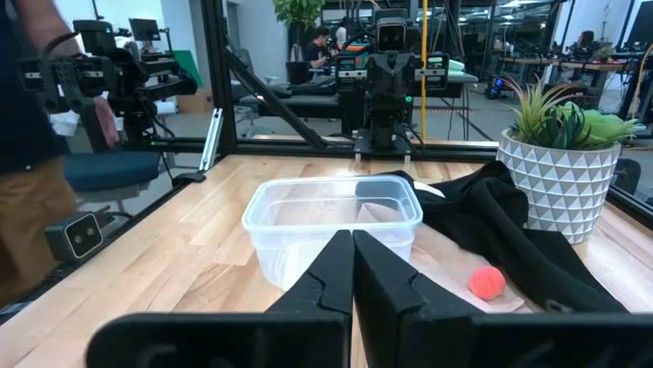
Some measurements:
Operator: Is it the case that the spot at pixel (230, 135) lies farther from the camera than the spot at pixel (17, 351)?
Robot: Yes
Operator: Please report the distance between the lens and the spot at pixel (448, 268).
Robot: About 37.5 centimetres.
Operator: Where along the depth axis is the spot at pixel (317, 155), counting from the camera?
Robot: 76.2 centimetres.
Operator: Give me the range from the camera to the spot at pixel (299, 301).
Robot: The depth is 6.2 centimetres.
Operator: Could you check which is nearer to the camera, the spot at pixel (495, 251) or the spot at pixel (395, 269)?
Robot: The spot at pixel (395, 269) is closer to the camera.
